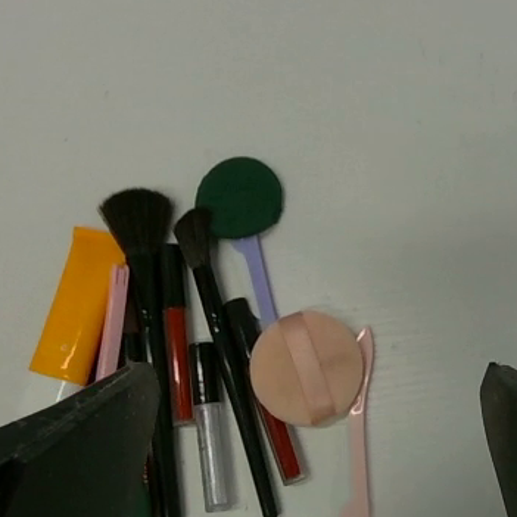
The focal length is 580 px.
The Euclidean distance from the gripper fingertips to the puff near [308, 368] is 146 mm.
